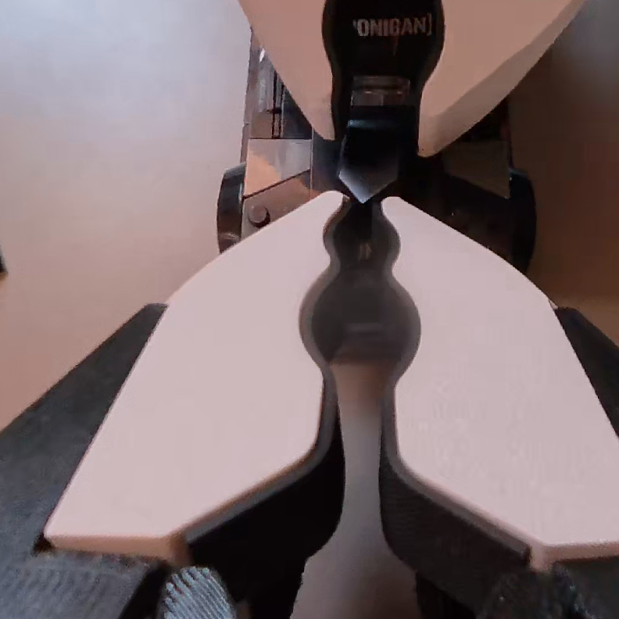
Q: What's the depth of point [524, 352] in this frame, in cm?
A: Its depth is about 9 cm.
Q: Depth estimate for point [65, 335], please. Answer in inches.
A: 7 in.
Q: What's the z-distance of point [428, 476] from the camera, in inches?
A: Maybe 3 in.
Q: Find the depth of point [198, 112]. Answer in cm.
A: Maybe 19 cm.
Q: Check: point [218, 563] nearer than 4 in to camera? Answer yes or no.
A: yes
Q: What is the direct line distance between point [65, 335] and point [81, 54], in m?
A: Roughly 0.09 m in a straight line.
